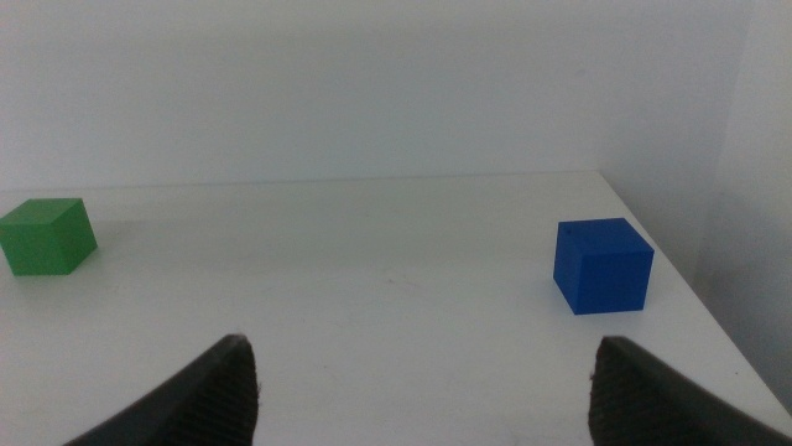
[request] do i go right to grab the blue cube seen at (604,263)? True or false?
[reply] True
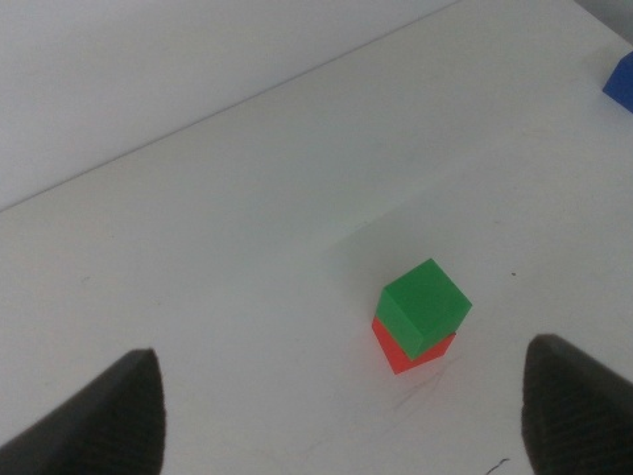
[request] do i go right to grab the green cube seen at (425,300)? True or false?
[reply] True
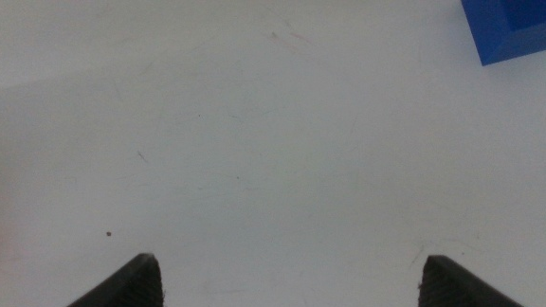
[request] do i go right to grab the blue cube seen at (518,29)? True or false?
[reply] True
